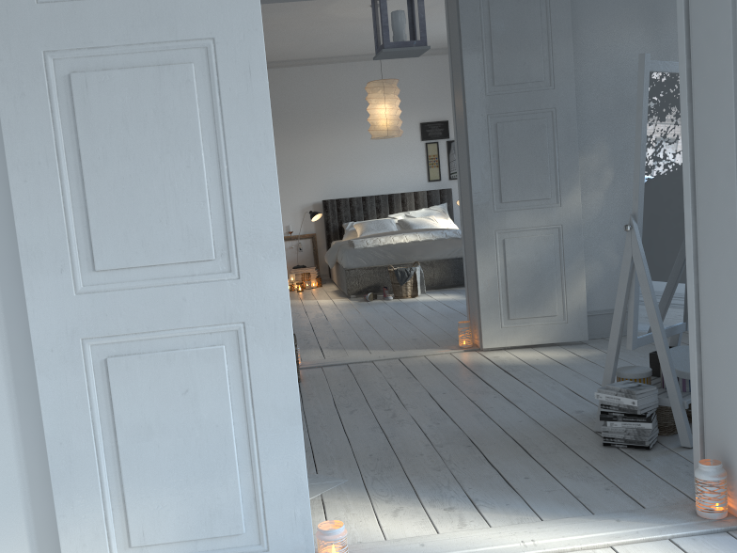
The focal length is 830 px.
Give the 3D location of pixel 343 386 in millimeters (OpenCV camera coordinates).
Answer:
(-143, 625, 4734)

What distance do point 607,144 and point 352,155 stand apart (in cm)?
570

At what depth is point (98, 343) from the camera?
83.1 inches

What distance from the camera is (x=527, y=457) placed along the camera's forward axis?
128 inches

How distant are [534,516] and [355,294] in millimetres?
6153

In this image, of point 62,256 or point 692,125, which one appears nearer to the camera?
point 62,256

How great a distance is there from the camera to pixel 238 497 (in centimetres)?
219

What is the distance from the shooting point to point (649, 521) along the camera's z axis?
8.31 ft

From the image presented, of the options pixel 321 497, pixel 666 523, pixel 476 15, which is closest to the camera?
pixel 666 523

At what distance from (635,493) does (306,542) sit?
47.6 inches

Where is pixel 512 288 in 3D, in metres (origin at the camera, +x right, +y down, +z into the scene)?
(0.91, 0.08, 5.34)

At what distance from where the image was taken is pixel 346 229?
1046cm

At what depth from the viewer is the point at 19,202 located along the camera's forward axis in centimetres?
205

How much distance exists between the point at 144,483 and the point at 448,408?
7.06 feet

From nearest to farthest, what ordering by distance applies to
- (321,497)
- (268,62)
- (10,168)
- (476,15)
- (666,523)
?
1. (10,168)
2. (666,523)
3. (321,497)
4. (476,15)
5. (268,62)

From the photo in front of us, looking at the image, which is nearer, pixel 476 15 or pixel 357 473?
pixel 357 473

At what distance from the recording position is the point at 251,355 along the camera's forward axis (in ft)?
7.09

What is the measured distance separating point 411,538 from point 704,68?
5.40 ft

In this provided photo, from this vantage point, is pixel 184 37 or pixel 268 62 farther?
pixel 268 62

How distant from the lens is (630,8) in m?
5.38

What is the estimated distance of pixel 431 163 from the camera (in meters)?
10.9

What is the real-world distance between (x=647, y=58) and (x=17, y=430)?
8.31 feet

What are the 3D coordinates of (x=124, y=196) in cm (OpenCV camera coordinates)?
(-62, -20, 209)
